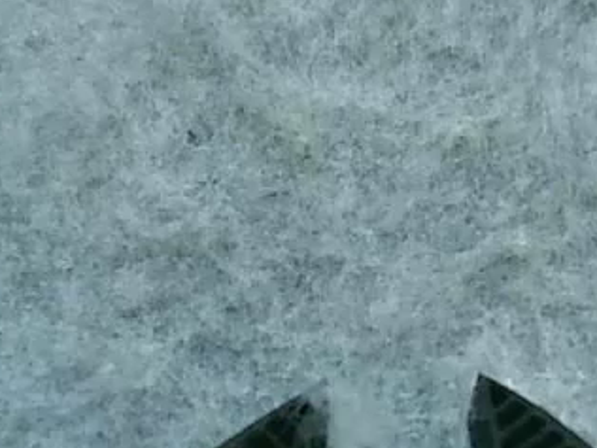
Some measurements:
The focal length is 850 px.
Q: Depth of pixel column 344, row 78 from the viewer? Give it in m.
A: 0.136 m, roughly.
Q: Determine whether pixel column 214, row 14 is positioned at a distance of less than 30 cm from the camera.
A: yes
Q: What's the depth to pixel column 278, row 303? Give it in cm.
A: 13.2 cm or so.
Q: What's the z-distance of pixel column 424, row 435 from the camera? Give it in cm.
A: Approximately 12.5 cm.
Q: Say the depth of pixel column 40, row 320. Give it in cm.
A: Looks like 13.7 cm.
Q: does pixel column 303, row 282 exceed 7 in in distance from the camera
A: no
